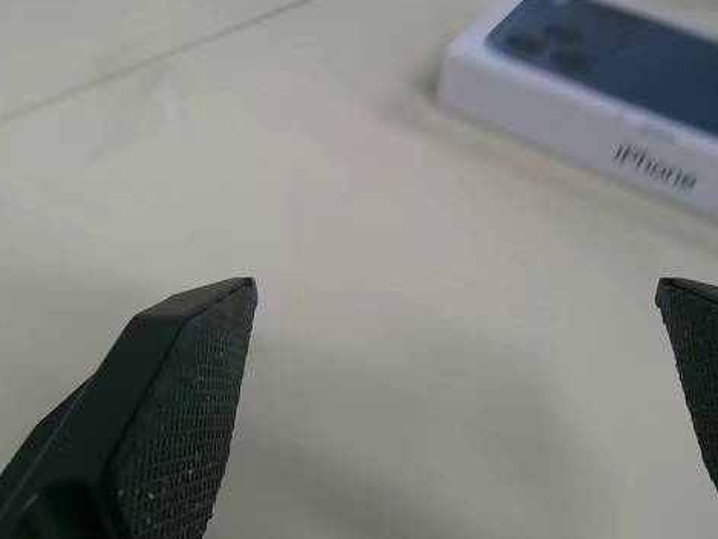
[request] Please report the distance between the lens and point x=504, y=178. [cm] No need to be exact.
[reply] 22
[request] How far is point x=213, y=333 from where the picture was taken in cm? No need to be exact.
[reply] 9
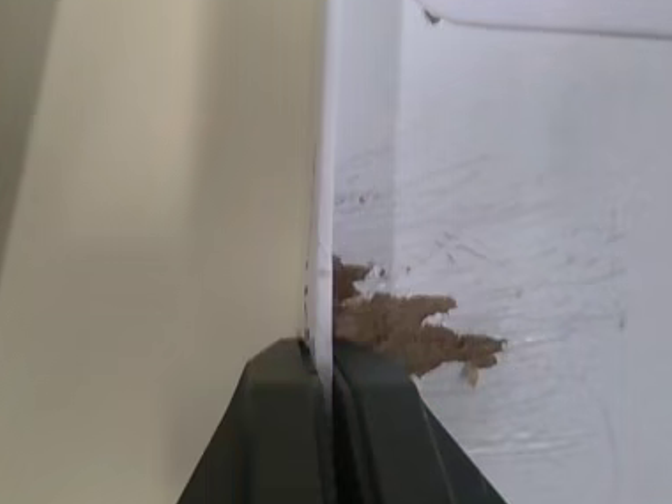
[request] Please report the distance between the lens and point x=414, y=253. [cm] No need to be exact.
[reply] 12
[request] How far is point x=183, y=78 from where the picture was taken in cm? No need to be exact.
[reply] 13
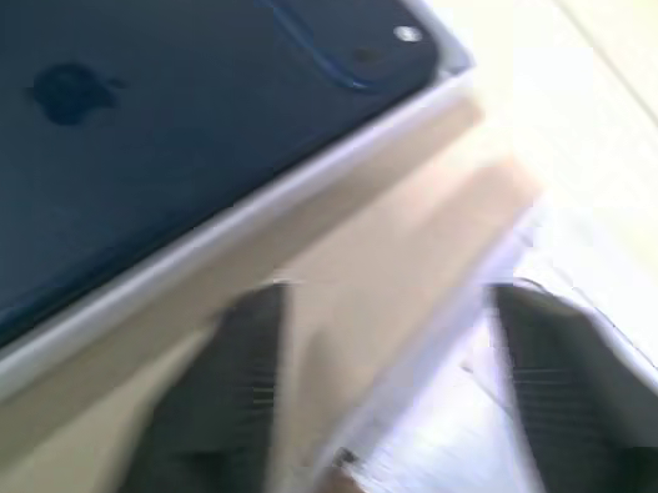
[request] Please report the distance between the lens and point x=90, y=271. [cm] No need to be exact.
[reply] 10
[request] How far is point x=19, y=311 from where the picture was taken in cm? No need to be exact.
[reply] 9
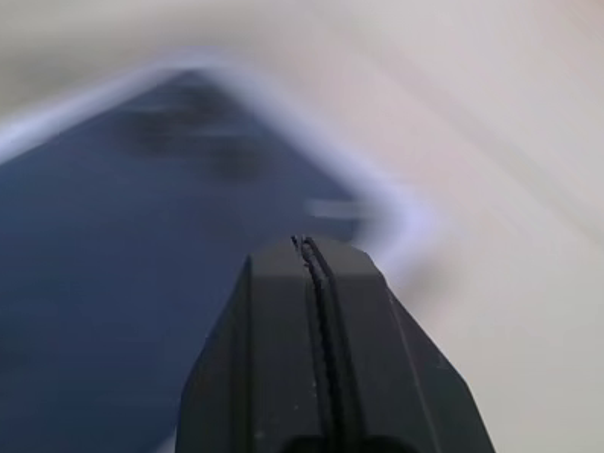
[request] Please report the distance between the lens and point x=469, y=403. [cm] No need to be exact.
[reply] 7
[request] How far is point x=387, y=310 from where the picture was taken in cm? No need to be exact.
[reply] 7
